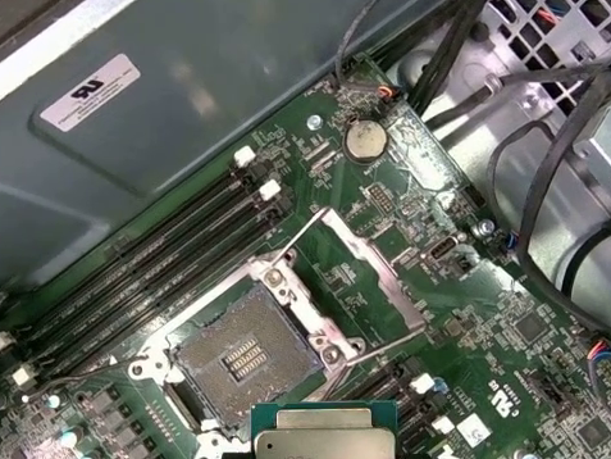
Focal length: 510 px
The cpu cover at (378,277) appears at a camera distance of 10.0 inches.
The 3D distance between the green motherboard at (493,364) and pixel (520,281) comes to 1.7 inches.
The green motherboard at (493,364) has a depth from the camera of 9.8 inches.
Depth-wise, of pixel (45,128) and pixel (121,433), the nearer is pixel (45,128).
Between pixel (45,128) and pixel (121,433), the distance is 6.2 inches.
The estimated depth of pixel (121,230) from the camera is 10.1 inches.
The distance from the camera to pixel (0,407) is 9.5 inches.
